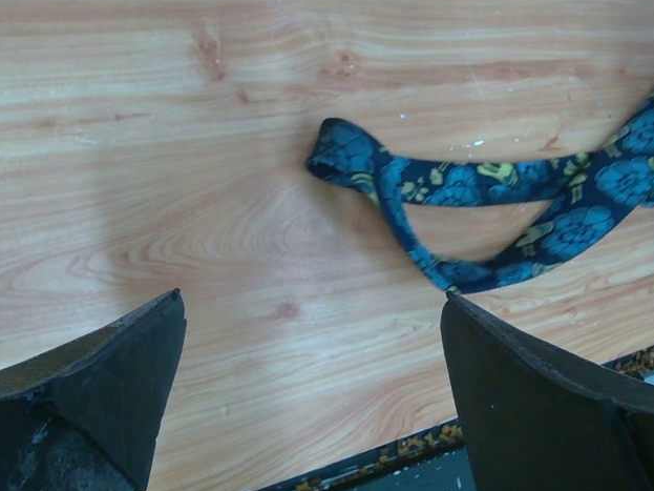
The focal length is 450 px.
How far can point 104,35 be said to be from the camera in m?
0.257

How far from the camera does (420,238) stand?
34.1cm

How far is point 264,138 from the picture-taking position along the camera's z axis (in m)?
0.294

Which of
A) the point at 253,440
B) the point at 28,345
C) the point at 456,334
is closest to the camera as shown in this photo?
the point at 456,334

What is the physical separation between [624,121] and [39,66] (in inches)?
18.22

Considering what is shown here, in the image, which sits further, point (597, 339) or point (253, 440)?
point (597, 339)

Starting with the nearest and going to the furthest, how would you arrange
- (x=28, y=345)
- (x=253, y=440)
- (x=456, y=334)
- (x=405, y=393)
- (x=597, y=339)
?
(x=456, y=334)
(x=28, y=345)
(x=253, y=440)
(x=405, y=393)
(x=597, y=339)

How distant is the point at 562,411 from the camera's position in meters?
0.078

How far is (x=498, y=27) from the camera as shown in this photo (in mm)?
360

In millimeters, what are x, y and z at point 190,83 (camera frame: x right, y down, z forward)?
(-84, -99, 276)

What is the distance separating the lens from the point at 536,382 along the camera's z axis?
8.6 cm

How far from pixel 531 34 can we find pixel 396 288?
9.40 inches

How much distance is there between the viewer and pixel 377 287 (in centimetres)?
32.9

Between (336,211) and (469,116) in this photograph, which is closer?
(336,211)

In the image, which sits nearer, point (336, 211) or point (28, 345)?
point (28, 345)

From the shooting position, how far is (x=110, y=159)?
26.1cm

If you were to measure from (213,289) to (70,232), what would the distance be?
3.47 inches

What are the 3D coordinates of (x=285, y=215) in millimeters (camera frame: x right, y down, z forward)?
(-28, -20, 301)

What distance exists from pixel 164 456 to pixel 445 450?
0.215 metres

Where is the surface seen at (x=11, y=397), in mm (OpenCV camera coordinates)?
(-46, 22, 64)

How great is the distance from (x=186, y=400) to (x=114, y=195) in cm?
13.3

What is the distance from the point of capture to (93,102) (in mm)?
256

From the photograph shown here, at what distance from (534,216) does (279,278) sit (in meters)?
0.224
